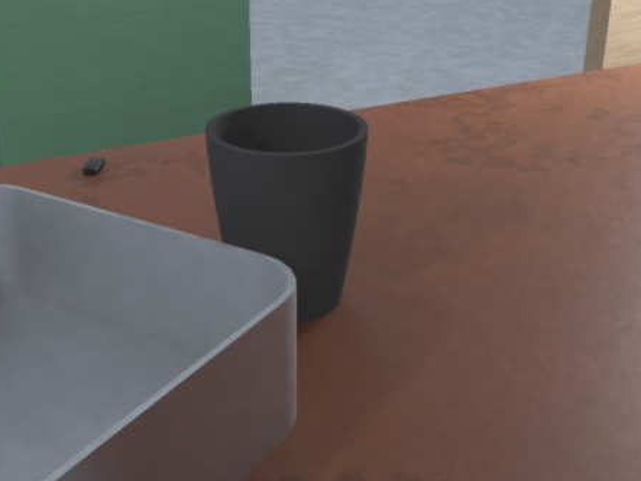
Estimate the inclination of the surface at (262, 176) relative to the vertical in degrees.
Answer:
3 degrees.
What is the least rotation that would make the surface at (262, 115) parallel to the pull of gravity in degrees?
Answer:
3 degrees.
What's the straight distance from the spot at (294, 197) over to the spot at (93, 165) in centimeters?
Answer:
29.3 cm.
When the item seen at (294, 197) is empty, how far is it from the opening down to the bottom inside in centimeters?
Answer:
9.8 cm.
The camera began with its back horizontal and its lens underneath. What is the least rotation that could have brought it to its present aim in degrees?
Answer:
64 degrees.
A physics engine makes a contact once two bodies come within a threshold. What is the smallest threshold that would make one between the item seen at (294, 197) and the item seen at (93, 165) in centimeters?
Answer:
20.6 cm.
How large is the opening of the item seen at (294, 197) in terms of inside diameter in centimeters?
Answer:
8.0 cm.
